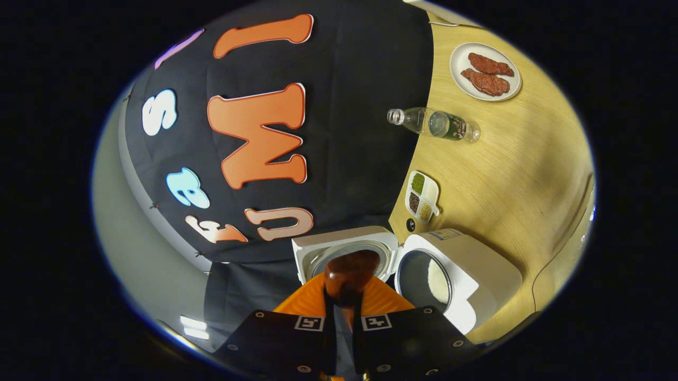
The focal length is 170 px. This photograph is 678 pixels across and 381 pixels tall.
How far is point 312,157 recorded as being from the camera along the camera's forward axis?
1.810ft

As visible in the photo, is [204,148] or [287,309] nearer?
[287,309]

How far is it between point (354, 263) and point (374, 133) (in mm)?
516

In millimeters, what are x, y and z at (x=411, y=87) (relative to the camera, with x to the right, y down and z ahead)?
(225, -383, 396)

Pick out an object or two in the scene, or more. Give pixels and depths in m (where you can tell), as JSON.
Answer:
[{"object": "wooden table", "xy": [508, 180]}, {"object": "white rice cooker", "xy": [466, 274], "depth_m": 0.174}, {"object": "plastic bottle", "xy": [434, 124], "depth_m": 0.246}]

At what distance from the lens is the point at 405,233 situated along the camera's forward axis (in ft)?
2.470

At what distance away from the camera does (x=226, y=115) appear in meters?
0.371

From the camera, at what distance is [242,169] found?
0.524 metres

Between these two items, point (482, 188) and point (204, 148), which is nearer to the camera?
point (482, 188)

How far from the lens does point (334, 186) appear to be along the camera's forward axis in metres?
0.666

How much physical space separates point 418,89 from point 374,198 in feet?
1.807

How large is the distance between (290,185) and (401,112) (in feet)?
1.626

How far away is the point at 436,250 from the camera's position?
0.263 meters

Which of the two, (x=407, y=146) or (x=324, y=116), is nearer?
(x=324, y=116)

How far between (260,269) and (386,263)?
1.169 meters

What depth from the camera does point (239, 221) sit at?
2.329ft

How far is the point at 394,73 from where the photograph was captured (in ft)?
1.180

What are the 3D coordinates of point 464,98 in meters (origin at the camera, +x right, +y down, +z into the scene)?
(0.313, -0.274, 0.268)
